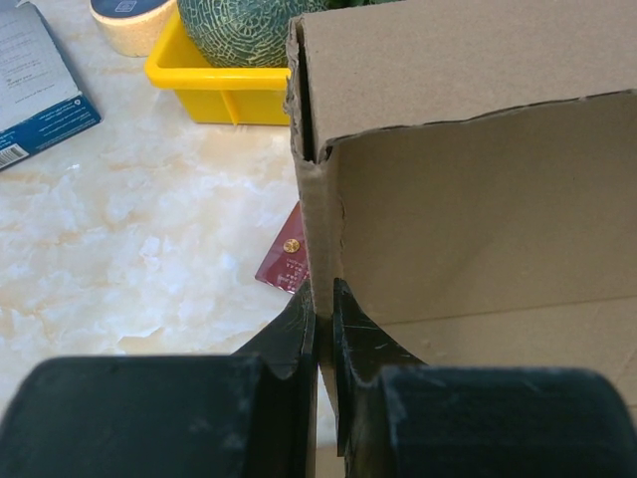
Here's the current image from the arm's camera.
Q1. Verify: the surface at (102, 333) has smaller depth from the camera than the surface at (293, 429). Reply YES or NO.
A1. NO.

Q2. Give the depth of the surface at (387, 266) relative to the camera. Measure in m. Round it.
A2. 0.20 meters.

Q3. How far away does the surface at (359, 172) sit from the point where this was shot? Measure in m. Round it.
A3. 0.17 meters.

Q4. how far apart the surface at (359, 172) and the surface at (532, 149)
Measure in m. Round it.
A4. 0.07 meters.

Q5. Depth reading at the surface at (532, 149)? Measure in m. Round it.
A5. 0.16 meters.

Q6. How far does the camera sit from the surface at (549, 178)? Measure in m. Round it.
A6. 0.17 meters.

